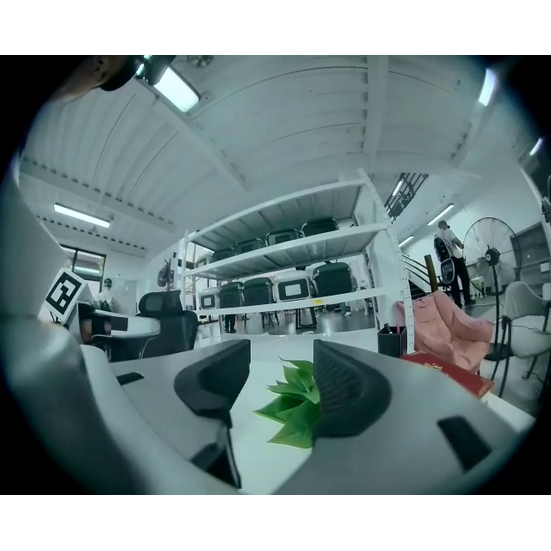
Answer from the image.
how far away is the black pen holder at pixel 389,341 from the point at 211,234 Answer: around 171.2 centimeters
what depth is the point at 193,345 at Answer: around 65.3 centimeters
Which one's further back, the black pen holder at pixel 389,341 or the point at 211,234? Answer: the point at 211,234
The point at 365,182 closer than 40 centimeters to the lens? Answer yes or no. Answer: no
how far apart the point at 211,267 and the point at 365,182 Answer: around 154.3 centimeters
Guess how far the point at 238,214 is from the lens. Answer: around 114.9 centimeters
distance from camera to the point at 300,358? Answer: around 85.3 centimeters
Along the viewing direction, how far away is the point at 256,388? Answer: around 35.2 centimeters
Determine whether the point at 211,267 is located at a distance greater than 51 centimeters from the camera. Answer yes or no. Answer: yes
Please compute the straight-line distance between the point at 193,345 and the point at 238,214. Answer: around 113.9 centimeters
